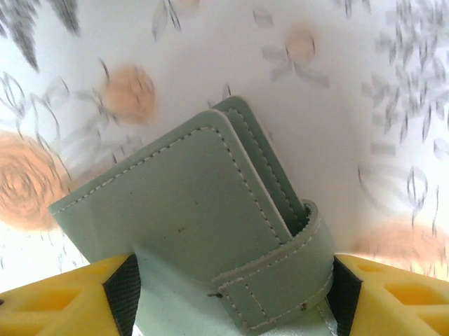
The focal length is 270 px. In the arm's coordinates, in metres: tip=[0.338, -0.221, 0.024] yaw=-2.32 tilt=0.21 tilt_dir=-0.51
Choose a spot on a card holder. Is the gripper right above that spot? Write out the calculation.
Card holder: pixel (189, 210)
Where the gripper would land: (231, 267)
Gap right in the image ≈ -0.011 m
Gap up in the image ≈ 0.027 m
Image right, in the arm's axes = (cos(yaw), sin(yaw)) = (cos(-2.32), sin(-2.32)) = (-0.681, -0.732)
Image up, in the arm's axes = (-sin(yaw), cos(yaw)) = (0.732, -0.681)
Move = gap right × image right + gap up × image up = -0.011 × (-0.681, -0.732) + 0.027 × (0.732, -0.681) = (0.027, -0.010) m
Target = tip + move = (0.338, -0.221) + (0.027, -0.010) = (0.365, -0.231) m
Length of the move = √(0.027² + (-0.010)²) = 0.029 m
Lined up (within 0.02 m)? 0.029 ≥ 0.02, so no
